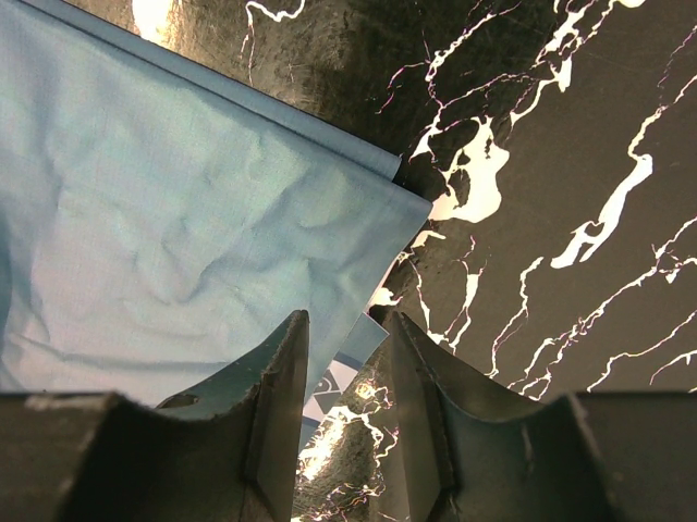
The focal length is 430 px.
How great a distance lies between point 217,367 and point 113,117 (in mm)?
122

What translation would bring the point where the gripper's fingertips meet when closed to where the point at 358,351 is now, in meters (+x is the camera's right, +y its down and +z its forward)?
(0.005, 0.022, 0.054)

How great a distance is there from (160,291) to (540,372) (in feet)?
0.60

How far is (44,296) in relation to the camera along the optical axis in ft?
0.65

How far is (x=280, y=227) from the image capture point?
174mm

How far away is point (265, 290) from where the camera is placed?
0.621 ft

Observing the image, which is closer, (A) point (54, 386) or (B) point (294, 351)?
(B) point (294, 351)

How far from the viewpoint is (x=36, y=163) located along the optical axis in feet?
0.54

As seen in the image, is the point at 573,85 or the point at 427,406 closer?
the point at 427,406

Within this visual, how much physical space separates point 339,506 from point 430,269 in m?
0.18

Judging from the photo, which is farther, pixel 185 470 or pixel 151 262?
pixel 151 262

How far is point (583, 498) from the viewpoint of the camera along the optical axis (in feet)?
0.11

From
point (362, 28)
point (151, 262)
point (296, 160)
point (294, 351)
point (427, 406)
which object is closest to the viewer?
point (427, 406)

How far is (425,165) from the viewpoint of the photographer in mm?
159

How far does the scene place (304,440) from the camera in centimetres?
23.9

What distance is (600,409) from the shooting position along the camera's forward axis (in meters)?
0.03

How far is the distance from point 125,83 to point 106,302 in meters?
0.10

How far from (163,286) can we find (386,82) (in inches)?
5.07

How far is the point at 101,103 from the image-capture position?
153 millimetres

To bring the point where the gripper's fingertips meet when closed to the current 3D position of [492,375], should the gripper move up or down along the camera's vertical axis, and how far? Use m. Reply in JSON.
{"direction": "down", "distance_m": 0.034}

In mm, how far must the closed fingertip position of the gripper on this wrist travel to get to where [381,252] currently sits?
35

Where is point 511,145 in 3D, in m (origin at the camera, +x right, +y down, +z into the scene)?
(0.057, -0.044, 0.153)

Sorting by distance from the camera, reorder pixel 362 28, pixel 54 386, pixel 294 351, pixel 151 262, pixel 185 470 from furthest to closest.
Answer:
pixel 54 386 > pixel 151 262 > pixel 362 28 > pixel 294 351 > pixel 185 470

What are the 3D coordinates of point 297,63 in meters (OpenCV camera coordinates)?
(-0.019, -0.069, 0.144)

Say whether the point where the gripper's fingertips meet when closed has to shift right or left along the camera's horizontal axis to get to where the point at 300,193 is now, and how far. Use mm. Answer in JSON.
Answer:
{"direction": "left", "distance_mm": 19}

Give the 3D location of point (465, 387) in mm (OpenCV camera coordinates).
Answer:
(22, 23, 82)

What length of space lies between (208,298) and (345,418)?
97mm
